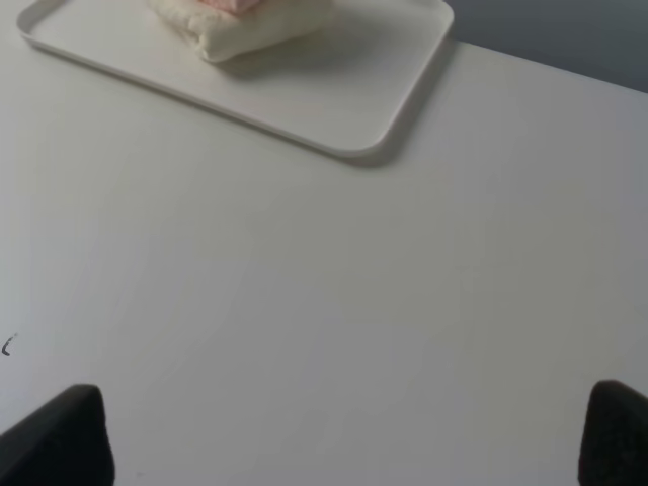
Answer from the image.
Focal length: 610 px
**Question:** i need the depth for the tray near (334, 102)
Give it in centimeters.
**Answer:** Its depth is about 55.5 cm.

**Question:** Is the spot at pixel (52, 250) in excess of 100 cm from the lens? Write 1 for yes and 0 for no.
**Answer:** 0

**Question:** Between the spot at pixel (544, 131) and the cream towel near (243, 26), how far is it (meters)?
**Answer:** That's roughly 0.285 m.

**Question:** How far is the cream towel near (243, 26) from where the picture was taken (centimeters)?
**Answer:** Approximately 55.5 cm.

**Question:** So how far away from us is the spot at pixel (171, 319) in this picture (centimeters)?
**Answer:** 40.9 cm, roughly.

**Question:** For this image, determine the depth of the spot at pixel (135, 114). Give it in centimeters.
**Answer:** About 53.0 cm from the camera.

